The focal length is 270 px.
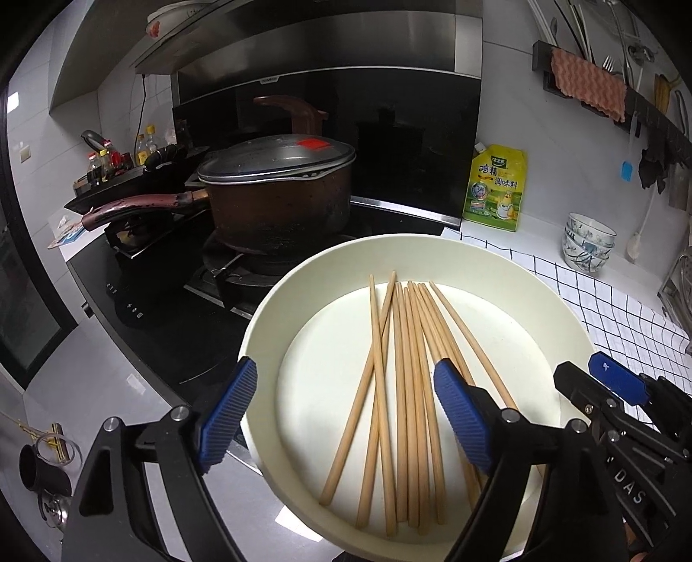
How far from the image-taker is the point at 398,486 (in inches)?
5.43

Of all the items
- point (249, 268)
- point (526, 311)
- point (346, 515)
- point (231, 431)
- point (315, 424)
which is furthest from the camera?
point (249, 268)

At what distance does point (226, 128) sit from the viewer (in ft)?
1.85

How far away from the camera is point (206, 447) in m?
0.06

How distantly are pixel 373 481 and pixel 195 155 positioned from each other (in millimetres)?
561

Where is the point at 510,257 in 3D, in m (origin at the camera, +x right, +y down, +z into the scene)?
(0.273, -0.053, 0.376)

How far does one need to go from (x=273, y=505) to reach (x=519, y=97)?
2.298 feet

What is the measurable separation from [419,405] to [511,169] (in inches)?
19.78

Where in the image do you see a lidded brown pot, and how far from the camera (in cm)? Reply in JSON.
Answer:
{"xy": [277, 190], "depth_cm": 23.3}

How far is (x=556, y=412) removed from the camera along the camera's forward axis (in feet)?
0.54

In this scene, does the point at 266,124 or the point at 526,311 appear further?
the point at 266,124

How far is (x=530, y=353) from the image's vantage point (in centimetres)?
21.9

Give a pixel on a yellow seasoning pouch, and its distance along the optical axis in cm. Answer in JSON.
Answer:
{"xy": [498, 186], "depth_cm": 45.2}

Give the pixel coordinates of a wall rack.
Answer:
(651, 116)

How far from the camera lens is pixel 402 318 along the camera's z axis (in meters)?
0.25

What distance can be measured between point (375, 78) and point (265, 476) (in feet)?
1.84

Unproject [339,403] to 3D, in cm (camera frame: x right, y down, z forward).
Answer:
(-0.5, 8.8, 19.1)

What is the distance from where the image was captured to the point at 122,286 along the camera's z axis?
13.42 inches

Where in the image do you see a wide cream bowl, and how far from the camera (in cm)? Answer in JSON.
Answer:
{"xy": [303, 277], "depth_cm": 23.3}

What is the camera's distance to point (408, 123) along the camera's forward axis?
0.41m

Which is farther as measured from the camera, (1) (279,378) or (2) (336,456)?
(1) (279,378)
